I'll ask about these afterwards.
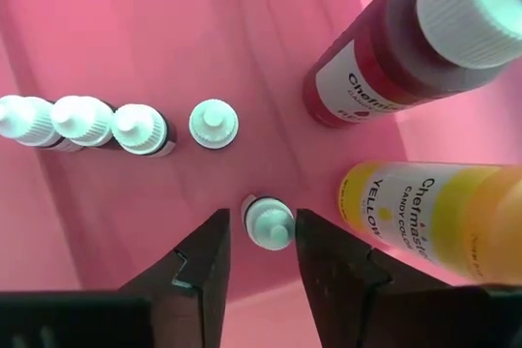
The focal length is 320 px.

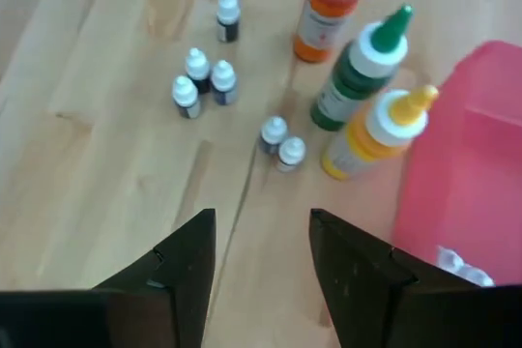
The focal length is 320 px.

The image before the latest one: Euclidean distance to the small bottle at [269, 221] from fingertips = 0.007 metres
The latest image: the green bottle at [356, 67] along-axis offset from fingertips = 0.094 metres
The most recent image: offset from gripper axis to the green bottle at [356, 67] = Right: 0.056 metres, up: 0.050 metres
